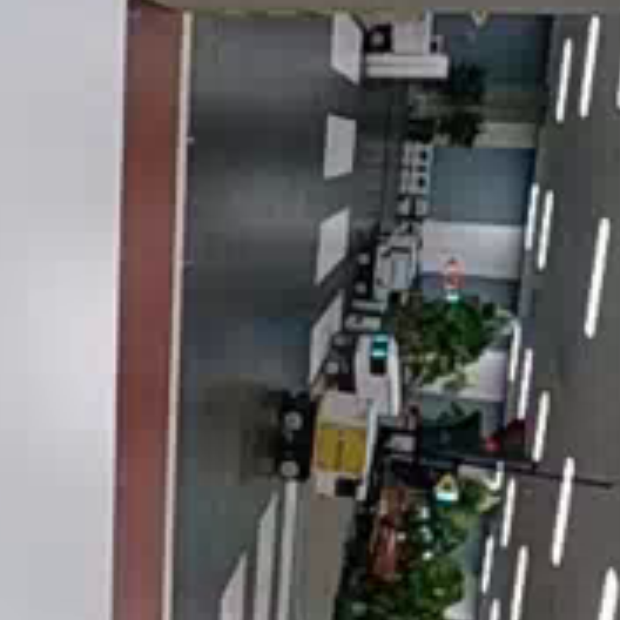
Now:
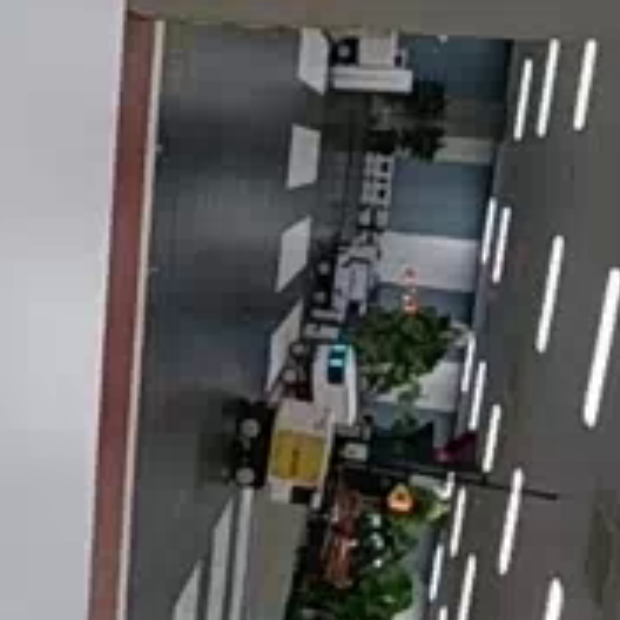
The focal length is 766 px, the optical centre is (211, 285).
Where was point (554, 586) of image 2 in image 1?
[610, 577]
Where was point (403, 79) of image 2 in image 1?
[439, 65]
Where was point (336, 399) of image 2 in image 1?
[379, 390]
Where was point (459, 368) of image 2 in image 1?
[505, 356]
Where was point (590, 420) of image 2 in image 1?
out of view
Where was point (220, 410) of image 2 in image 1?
[261, 404]
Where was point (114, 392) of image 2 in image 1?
[153, 386]
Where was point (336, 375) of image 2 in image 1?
[378, 366]
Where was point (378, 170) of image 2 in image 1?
[417, 159]
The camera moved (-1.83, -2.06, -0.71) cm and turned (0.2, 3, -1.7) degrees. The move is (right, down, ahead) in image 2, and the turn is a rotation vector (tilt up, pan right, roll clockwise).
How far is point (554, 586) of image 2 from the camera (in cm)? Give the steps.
In image 1: (610, 577)
Lens distortion: small
Corrected for the turn = (610, 577) rotated by (-0.2, -3, 1.7) degrees = (552, 584)
Shift in x = 552 - 554 = -2 px, too small to triangulate
Estimated depth ~ 631.0 cm
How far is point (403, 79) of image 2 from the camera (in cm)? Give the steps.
In image 1: (439, 65)
Lens distortion: small
Corrected for the turn = (439, 65) rotated by (-0.2, -3, 1.7) degrees = (402, 77)
Shift in y = 77 - 79 = -2 px, too small to triangulate
Estimated depth ~ 851.5 cm
